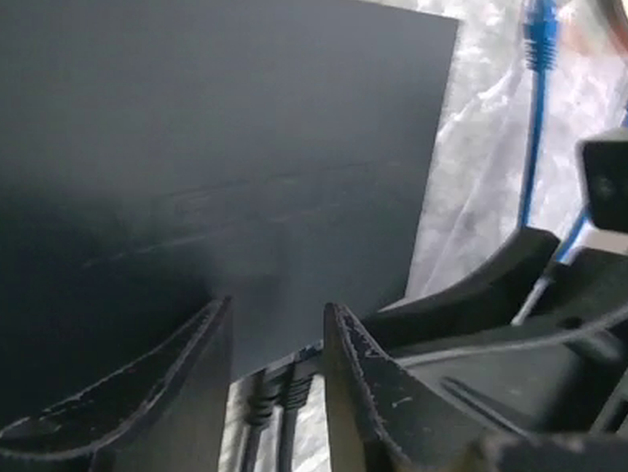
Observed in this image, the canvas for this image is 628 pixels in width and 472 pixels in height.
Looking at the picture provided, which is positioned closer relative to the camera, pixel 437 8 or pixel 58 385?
pixel 58 385

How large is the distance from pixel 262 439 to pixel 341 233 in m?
0.093

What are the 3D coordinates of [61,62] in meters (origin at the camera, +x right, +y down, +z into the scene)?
(-0.041, -0.028, 0.099)

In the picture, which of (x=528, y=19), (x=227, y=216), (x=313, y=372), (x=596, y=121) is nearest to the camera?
(x=227, y=216)

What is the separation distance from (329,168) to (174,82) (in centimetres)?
6.0

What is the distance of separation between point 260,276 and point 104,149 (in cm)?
6.0

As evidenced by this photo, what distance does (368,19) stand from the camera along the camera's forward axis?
0.162 m

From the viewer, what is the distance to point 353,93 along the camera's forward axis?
167 mm

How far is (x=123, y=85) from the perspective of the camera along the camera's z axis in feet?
0.360

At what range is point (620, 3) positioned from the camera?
1.203 ft

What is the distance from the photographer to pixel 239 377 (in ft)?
0.546

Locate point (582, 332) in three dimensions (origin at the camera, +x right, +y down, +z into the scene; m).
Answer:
(0.086, 0.031, 0.201)

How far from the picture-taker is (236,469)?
0.224m

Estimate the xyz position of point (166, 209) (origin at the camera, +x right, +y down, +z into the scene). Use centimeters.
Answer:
(-3.0, -0.5, 12.7)

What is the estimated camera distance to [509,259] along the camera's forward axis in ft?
0.858

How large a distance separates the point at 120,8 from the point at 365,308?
135mm

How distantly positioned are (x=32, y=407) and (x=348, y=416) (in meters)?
0.069

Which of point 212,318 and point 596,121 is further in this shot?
point 596,121

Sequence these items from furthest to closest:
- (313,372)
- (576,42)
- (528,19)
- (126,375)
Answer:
(576,42) → (528,19) → (313,372) → (126,375)

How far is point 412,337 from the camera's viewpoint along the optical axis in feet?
0.781

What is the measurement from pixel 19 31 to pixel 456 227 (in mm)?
253

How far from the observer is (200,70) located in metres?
0.123

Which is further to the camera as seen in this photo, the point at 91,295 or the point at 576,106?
the point at 576,106
